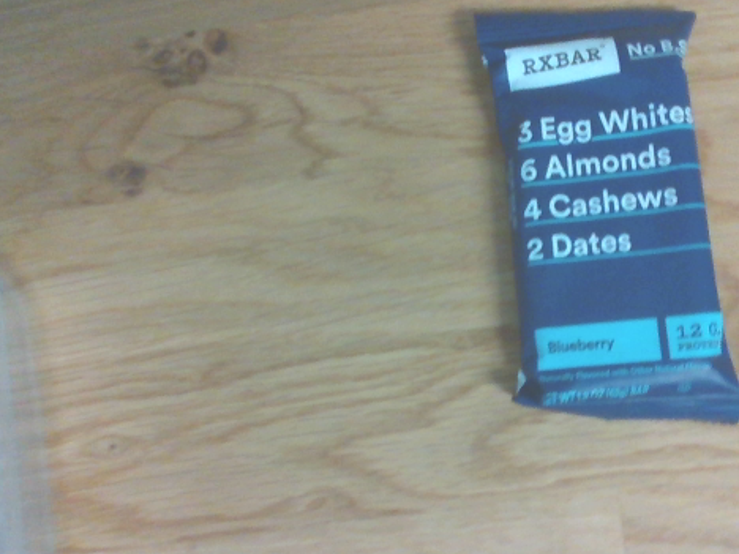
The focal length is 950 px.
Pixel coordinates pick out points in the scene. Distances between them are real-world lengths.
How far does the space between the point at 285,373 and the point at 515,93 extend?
10.9 cm

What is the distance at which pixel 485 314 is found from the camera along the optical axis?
288 mm

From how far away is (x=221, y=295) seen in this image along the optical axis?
296 millimetres

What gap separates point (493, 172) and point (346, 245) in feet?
0.17

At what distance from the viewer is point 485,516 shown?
0.27 m

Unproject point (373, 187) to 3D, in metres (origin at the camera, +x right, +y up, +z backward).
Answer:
(0.001, 0.028, -0.298)

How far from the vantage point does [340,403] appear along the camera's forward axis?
0.935 ft

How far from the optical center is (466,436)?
27.9 cm

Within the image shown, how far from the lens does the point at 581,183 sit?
0.907 ft

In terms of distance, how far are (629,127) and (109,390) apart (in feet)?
0.57

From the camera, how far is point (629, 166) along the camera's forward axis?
276mm

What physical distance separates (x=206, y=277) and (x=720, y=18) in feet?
0.59

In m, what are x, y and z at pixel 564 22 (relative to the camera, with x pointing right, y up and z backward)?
(0.060, 0.079, -0.298)

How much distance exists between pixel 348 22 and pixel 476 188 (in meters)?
0.07

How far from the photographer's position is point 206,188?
303 mm

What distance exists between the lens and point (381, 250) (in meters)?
0.29

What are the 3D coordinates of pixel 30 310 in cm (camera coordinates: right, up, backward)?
(-10.5, -1.0, -30.2)

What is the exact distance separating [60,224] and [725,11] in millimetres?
218
